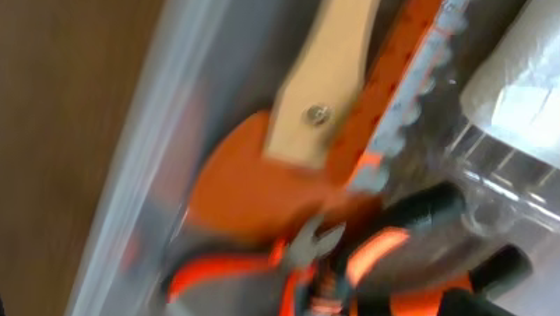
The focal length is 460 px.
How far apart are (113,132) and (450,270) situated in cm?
19.2

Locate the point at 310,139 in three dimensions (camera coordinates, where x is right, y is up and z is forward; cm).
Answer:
(1.3, 0.9, 21.2)

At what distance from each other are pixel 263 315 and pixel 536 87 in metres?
0.185

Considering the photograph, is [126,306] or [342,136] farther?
[126,306]

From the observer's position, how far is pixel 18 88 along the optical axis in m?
0.242

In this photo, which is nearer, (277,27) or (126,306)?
(277,27)

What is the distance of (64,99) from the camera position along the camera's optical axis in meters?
0.240

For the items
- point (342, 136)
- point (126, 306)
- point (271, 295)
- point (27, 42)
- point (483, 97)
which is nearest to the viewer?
point (483, 97)

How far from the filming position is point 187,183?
0.811 ft

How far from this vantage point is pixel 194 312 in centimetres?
28.0

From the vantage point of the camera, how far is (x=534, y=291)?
240 mm

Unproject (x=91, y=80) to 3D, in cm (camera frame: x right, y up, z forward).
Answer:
(-10.2, 4.2, 23.4)

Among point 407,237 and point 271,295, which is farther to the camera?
point 271,295

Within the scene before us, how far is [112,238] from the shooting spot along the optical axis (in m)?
0.270

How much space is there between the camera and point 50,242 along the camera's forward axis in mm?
278

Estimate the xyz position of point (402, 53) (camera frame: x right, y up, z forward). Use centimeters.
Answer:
(4.8, 4.2, 18.8)

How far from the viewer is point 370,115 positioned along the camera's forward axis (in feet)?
0.648

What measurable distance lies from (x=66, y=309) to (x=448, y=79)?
0.904 ft

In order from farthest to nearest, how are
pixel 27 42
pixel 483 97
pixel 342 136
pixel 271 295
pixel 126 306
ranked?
pixel 126 306, pixel 271 295, pixel 27 42, pixel 342 136, pixel 483 97

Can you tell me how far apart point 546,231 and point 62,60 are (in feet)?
0.844

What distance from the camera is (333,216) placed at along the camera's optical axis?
0.229 meters

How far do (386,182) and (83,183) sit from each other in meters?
0.171

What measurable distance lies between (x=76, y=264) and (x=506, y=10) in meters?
0.273
